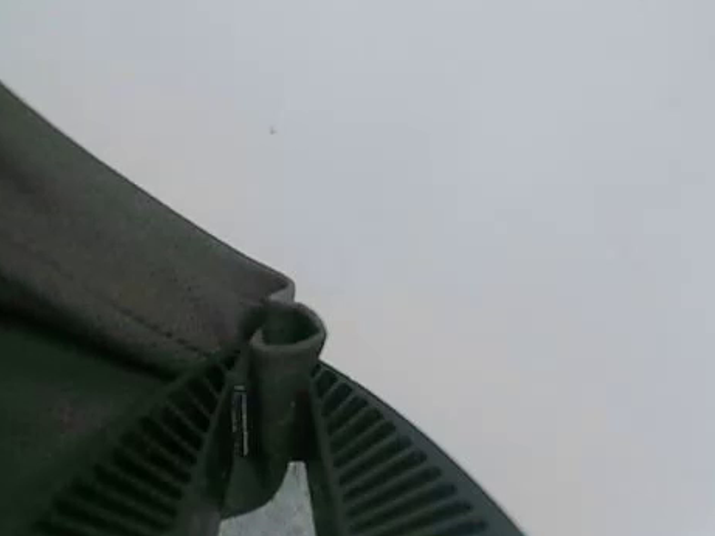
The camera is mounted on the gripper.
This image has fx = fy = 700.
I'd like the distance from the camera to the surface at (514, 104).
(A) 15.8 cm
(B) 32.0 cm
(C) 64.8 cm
B
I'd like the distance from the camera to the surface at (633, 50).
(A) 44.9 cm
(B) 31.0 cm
B
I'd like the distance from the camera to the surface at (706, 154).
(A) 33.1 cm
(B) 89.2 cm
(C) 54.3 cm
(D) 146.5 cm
A
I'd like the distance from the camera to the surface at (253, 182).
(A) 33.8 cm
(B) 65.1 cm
A
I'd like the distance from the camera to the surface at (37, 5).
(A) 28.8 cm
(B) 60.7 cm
A
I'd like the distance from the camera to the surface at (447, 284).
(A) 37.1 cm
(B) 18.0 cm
A
